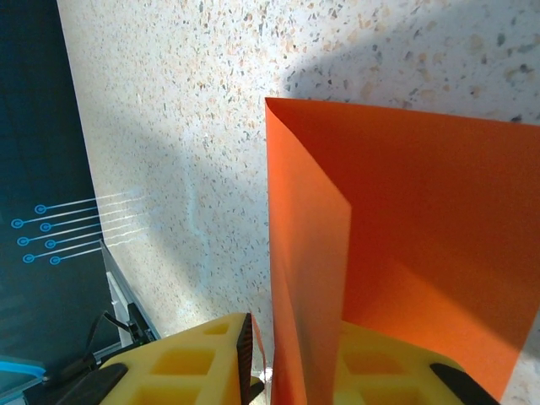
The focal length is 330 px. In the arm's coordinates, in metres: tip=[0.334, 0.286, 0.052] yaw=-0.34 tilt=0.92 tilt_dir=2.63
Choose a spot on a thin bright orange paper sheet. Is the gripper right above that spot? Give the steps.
Thin bright orange paper sheet: pixel (406, 211)
Spot straight below the gripper: (352, 288)
Gap right in the image ≈ 0.013 m
Gap up in the image ≈ 0.030 m
Image right, in the arm's axes = (cos(yaw), sin(yaw)) = (cos(-0.34), sin(-0.34)) = (0.943, -0.333)
Image up, in the arm's axes = (-sin(yaw), cos(yaw)) = (0.333, 0.943)
Move = gap right × image right + gap up × image up = 0.013 × (0.943, -0.333) + 0.030 × (0.333, 0.943) = (0.022, 0.024) m
Target = tip + move = (0.334, 0.286) + (0.022, 0.024) = (0.356, 0.310) m
Distance to move = √(0.022² + 0.024²) = 0.033 m
Lined up (within 0.02 m)? 0.033 ≥ 0.02, so no
